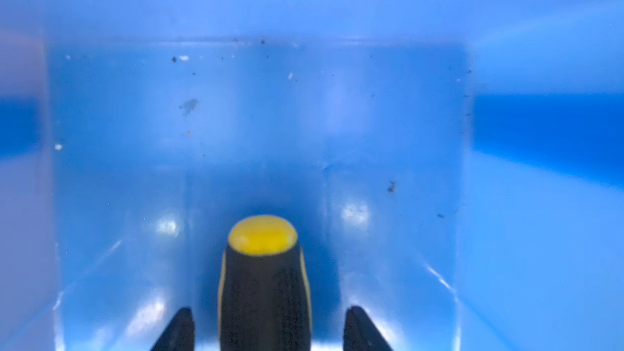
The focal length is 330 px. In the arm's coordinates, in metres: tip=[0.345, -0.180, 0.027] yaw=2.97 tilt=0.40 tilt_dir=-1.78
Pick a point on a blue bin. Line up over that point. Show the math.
Blue bin: at (52, 159)
Spot straight below the gripper: (271, 330)
Offset right in the image ≈ -0.065 m
Offset up in the image ≈ 0.043 m
Image right, in the arm's axes = (cos(yaw), sin(yaw)) = (cos(2.97), sin(2.97)) = (-0.985, 0.171)
Image up, in the arm's axes = (-sin(yaw), cos(yaw)) = (-0.171, -0.985)
Move = offset right × image right + offset up × image up = -0.065 × (-0.985, 0.171) + 0.043 × (-0.171, -0.985) = (0.057, -0.053) m
New position = tip + move = (0.345, -0.180) + (0.057, -0.053) = (0.402, -0.233) m
Distance to move = √(0.057² + (-0.053)²) = 0.078 m
Lined up before the move (within 0.02 m)? 0.078 ≥ 0.02, so no
